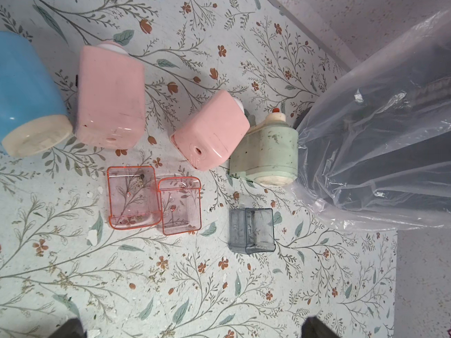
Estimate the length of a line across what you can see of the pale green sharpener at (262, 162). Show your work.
True size ≈ 7.6 cm
Edges: (262, 185), (264, 120)
Size in pixels = √((264 − 262)² + (185 − 120)²) = 65 px
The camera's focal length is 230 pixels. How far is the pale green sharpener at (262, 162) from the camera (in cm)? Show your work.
Depth = focal length × true size / size in pixels = 230 × 7.6 / 65 = 26.9 cm
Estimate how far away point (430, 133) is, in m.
0.226
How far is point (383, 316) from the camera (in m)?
0.516
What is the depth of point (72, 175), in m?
0.236
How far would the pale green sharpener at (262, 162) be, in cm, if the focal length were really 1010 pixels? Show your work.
Depth = focal length × true size / size in pixels = 1010 × 7.6 / 65 = 118.1 cm
